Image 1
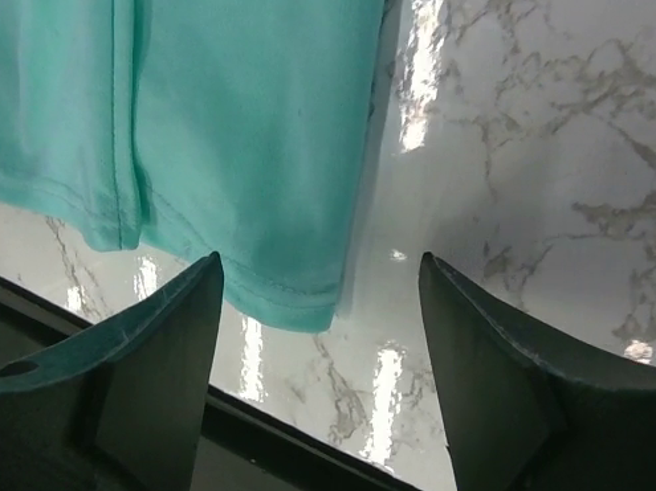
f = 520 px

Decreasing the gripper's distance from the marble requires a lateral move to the right.
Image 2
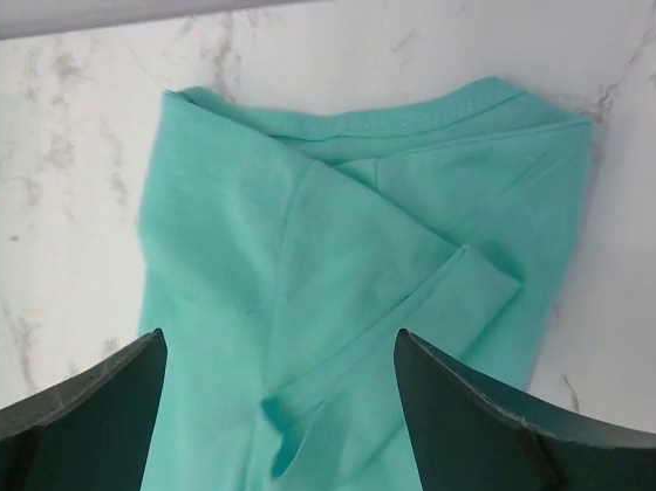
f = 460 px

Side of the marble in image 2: left.
